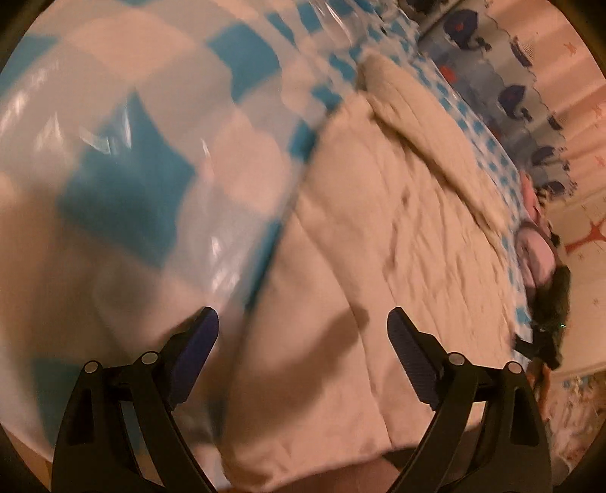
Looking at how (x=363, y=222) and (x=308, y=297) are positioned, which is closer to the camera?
(x=308, y=297)

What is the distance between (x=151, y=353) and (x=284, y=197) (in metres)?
0.110

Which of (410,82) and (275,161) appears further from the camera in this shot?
(410,82)

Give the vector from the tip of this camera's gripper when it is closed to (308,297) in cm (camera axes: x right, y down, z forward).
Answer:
(0.4, -0.8, -1.1)

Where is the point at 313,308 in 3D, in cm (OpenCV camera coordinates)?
(0.7, 3.2, 11.9)

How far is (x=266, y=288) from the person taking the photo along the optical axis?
0.117 metres

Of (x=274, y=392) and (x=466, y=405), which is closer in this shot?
(x=466, y=405)

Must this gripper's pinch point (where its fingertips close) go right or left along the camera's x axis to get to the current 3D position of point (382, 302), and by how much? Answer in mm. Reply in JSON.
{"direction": "right", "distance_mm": 54}

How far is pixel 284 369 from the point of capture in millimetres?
102

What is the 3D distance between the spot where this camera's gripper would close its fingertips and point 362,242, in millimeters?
61

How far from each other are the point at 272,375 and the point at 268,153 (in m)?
0.124

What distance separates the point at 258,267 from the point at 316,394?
2.94 inches

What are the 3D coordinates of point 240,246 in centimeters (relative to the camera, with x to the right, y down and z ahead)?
(-2.9, 0.0, 11.1)

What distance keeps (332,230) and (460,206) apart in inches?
11.31

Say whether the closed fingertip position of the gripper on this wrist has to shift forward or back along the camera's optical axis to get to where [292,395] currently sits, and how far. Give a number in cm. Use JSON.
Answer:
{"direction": "back", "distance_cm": 3.1}

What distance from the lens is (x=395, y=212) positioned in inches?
7.61

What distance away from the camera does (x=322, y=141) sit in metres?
0.179

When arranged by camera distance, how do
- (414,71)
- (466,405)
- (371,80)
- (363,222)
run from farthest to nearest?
(414,71) → (371,80) → (363,222) → (466,405)

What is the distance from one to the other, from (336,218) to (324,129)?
91 millimetres

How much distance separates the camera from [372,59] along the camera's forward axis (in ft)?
0.996

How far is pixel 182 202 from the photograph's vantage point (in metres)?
0.089

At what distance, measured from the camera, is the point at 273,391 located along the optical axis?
0.096m

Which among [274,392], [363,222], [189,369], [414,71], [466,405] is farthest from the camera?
[414,71]

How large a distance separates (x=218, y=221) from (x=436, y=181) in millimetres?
299

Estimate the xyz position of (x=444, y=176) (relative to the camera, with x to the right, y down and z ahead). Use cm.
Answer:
(22.1, -10.7, 29.9)

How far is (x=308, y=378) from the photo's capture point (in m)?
0.106

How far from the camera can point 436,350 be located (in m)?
0.074
